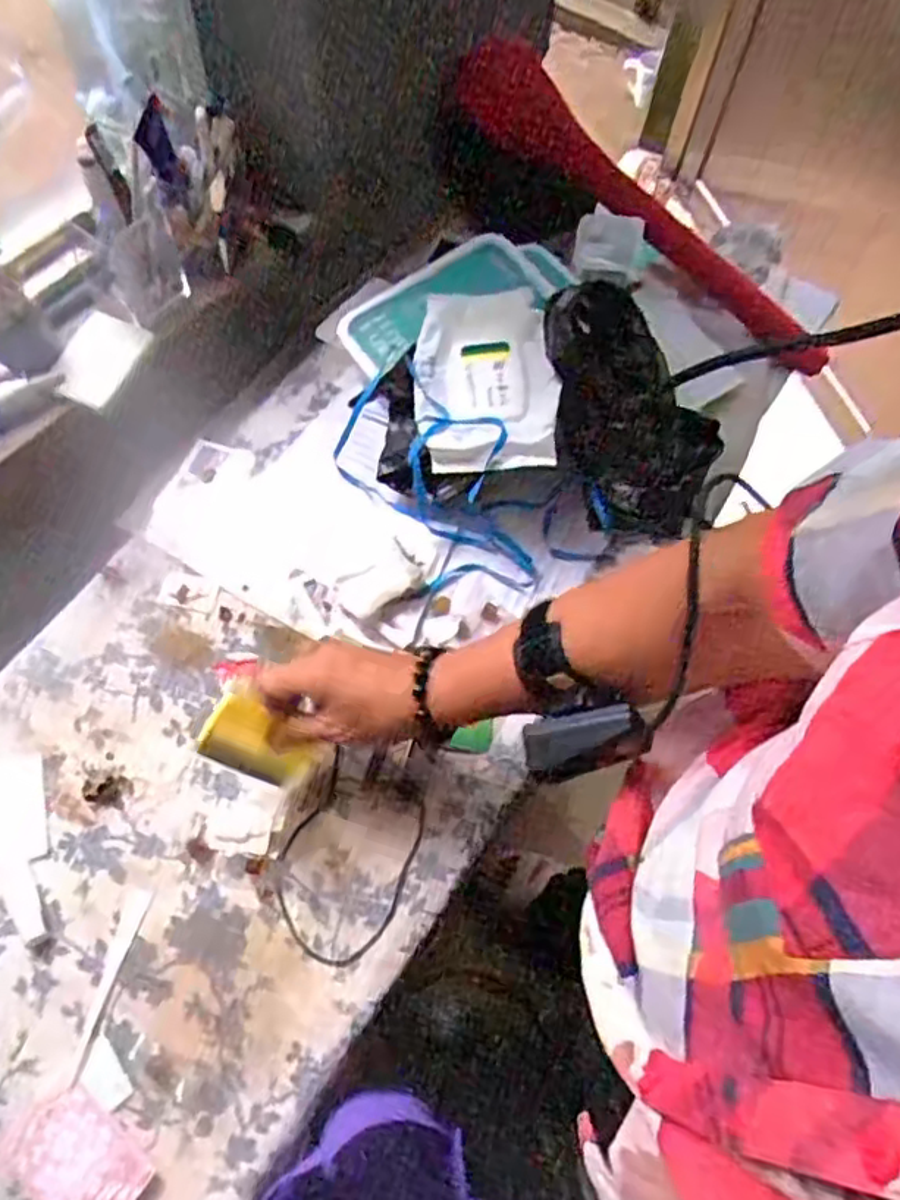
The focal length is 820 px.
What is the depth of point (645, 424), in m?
0.636
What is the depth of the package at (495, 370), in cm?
70.1
